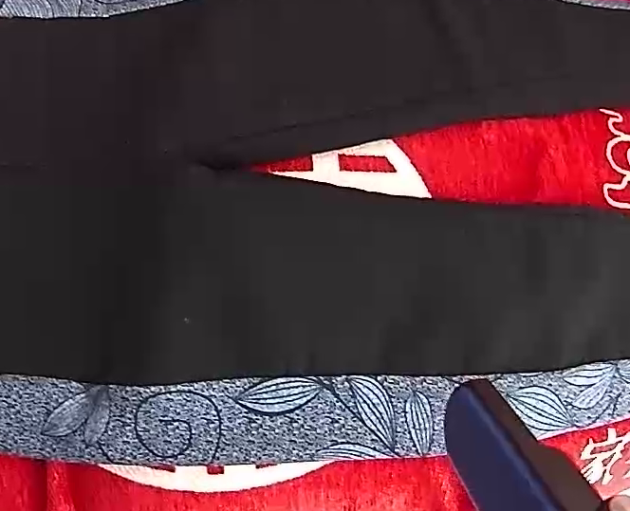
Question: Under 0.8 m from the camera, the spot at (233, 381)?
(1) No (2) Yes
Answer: (2)

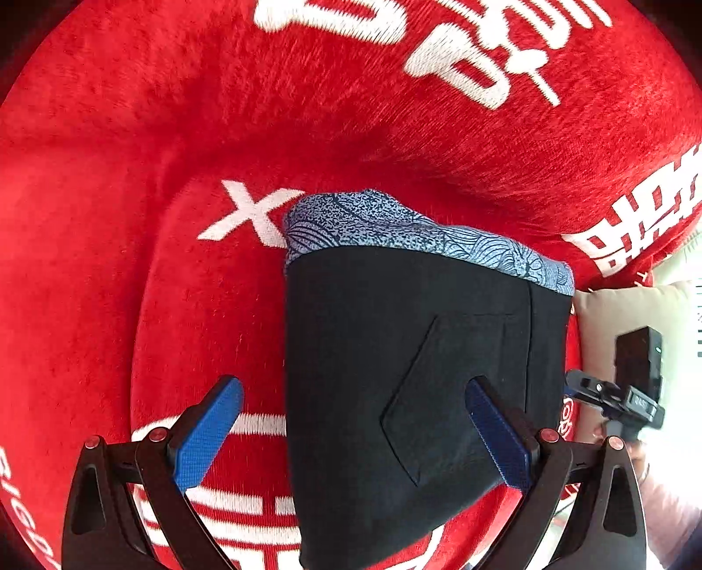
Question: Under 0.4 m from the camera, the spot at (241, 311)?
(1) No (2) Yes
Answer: (2)

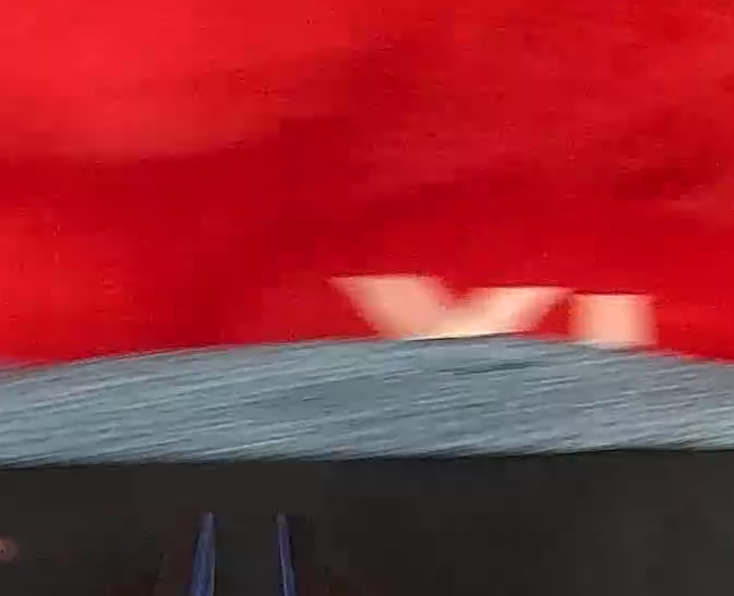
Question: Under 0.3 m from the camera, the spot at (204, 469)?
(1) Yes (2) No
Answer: (1)

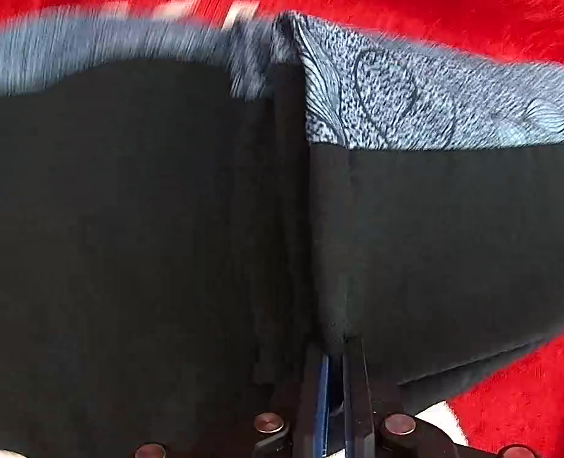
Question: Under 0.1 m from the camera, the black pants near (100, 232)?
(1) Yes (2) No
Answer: (2)

